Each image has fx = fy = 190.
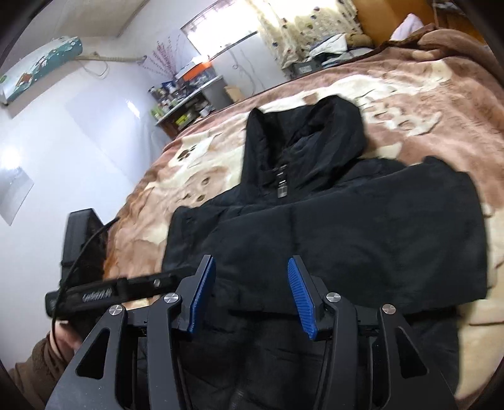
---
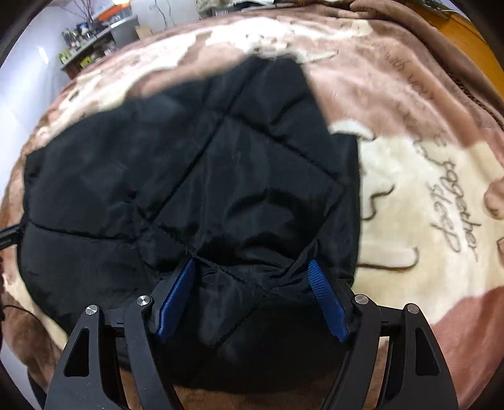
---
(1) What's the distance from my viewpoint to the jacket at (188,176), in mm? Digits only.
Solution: 141
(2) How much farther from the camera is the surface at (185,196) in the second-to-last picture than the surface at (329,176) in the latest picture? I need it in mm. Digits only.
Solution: 453
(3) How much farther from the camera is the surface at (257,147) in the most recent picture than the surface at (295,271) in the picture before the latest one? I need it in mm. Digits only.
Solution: 37
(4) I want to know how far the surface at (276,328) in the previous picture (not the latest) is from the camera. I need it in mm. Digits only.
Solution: 194
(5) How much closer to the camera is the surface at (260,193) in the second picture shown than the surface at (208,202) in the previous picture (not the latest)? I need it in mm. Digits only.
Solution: 296
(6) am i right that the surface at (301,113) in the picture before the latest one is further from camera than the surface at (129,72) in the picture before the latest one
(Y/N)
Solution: N
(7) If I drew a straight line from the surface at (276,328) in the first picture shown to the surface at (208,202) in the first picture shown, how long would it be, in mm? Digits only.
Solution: 306
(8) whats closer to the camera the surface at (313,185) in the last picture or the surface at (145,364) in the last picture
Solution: surface at (145,364) in the last picture
